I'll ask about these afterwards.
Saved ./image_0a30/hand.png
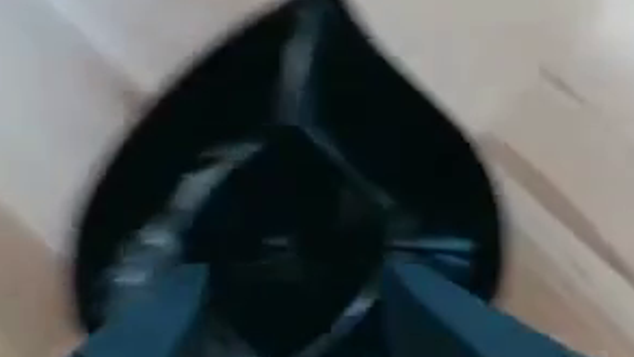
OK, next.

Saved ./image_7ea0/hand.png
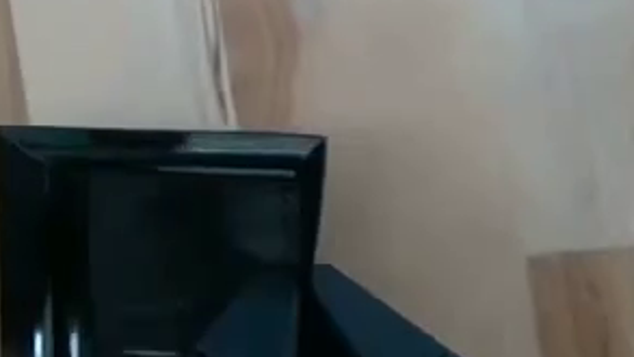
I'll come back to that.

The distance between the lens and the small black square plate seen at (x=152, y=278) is 11.1 cm.
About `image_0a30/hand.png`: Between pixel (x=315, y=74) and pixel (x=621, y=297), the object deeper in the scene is pixel (x=621, y=297).
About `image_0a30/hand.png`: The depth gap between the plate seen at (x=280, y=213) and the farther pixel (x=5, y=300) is 4.0 cm.
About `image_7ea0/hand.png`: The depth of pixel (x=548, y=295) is 11.2 cm.
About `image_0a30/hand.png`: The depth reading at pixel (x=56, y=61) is 16.6 cm.
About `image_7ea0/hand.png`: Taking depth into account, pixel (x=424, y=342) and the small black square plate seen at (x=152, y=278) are 5.1 cm apart.
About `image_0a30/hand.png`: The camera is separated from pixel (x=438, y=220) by 13.4 cm.
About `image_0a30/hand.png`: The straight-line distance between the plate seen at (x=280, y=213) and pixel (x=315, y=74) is 2.6 cm.
